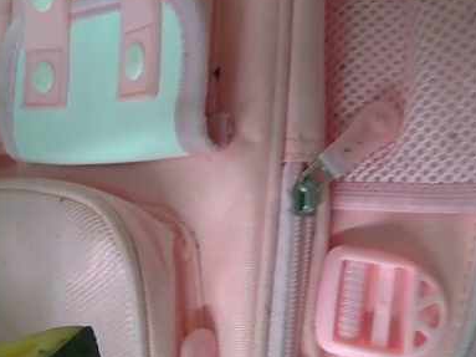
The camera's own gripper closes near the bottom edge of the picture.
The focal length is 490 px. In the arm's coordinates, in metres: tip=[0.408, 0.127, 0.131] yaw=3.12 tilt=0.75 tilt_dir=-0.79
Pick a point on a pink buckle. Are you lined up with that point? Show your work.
Pink buckle: pixel (382, 305)
Where the gripper would land if lowered straight down: (439, 283)
Error right in the image: about -0.016 m
Error up in the image: about -0.006 m
Image right, in the arm's axes = (cos(yaw), sin(yaw)) = (cos(3.12), sin(3.12)) = (-1.000, 0.022)
Image up, in the arm's axes = (-sin(yaw), cos(yaw)) = (-0.022, -1.000)
Move = error right * image right + error up * image up = -0.016 * (-1.000, 0.022) + (-0.006) * (-0.022, -1.000) = (0.016, 0.006) m
New position = tip + move = (0.408, 0.127) + (0.016, 0.006) = (0.424, 0.133) m
Length of the move = sqrt(0.016^2 + 0.006^2) = 0.017 m
Lined up (within 0.02 m)? 0.017 < 0.02, so yes
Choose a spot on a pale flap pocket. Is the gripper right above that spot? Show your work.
Pale flap pocket: pixel (106, 69)
Where the gripper would land if lowered straight down: (439, 283)
Error right in the image: about -0.108 m
Error up in the image: about 0.076 m
Image right, in the arm's axes = (cos(yaw), sin(yaw)) = (cos(3.12), sin(3.12)) = (-1.000, 0.022)
Image up, in the arm's axes = (-sin(yaw), cos(yaw)) = (-0.022, -1.000)
Move = error right * image right + error up * image up = -0.108 * (-1.000, 0.022) + 0.076 * (-0.022, -1.000) = (0.106, -0.078) m
New position = tip + move = (0.408, 0.127) + (0.106, -0.078) = (0.514, 0.049) m
Length of the move = sqrt(0.106^2 + (-0.078)^2) = 0.132 m
Lined up (within 0.02 m)? 0.132 >= 0.02, so no
